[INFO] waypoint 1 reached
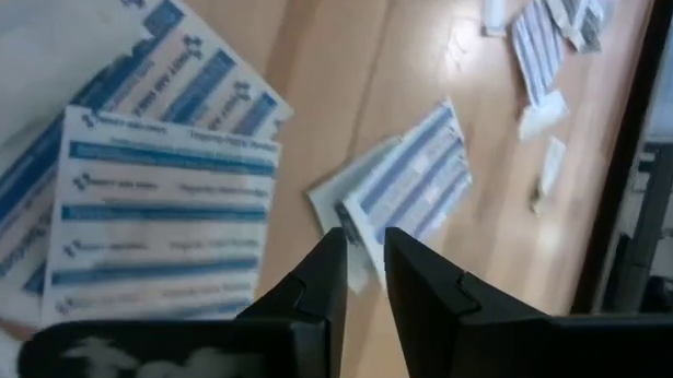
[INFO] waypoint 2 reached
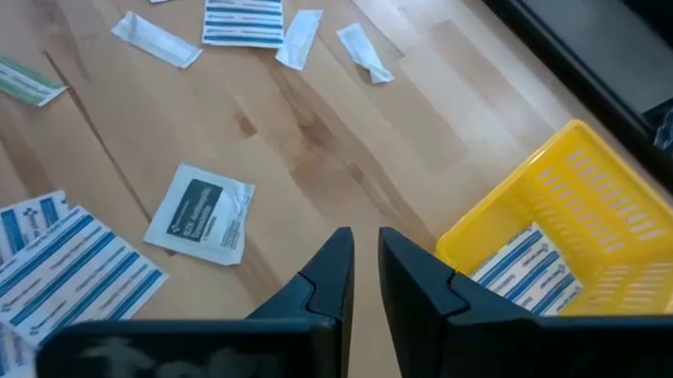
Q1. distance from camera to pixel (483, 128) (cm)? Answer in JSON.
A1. {"value_cm": 28.9}

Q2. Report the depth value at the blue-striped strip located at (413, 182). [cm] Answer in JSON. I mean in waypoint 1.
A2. {"value_cm": 17.2}

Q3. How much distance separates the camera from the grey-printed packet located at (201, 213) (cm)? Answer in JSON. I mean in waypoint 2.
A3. {"value_cm": 21.3}

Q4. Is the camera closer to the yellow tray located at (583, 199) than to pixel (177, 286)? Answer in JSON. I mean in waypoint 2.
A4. {"value": false}

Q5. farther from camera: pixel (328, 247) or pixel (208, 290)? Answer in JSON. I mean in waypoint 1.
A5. {"value": "pixel (208, 290)"}

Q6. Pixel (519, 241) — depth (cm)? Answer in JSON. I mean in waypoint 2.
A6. {"value_cm": 25.1}

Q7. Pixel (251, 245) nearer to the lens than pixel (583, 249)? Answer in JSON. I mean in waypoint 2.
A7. {"value": true}

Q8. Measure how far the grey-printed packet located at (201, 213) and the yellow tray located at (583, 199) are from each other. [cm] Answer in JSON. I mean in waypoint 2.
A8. {"value_cm": 26.2}

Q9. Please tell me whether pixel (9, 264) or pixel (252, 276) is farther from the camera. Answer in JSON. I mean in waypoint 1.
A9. {"value": "pixel (252, 276)"}

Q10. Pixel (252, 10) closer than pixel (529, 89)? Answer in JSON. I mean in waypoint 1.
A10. {"value": true}

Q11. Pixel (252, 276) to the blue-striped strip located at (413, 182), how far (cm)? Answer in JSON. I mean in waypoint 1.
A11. {"value_cm": 8.8}

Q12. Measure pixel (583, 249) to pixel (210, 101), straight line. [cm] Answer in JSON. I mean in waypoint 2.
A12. {"value_cm": 28.9}

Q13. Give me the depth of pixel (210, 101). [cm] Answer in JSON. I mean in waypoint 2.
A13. {"value_cm": 24.4}

